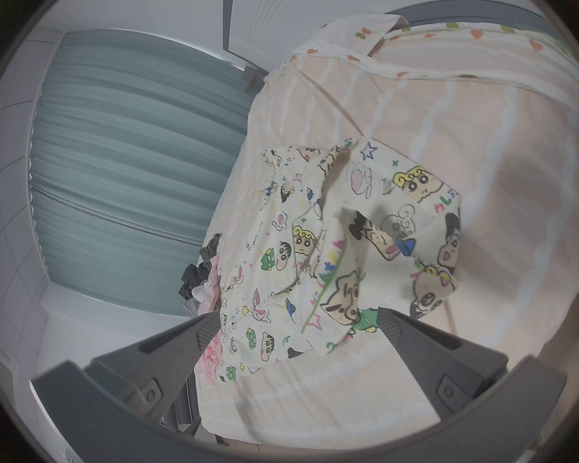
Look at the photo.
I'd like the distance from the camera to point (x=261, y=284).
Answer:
approximately 33.2 cm
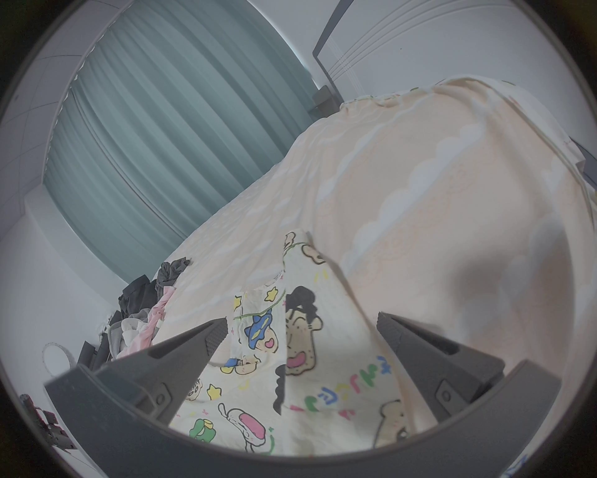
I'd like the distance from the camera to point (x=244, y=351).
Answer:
approximately 14.0 cm
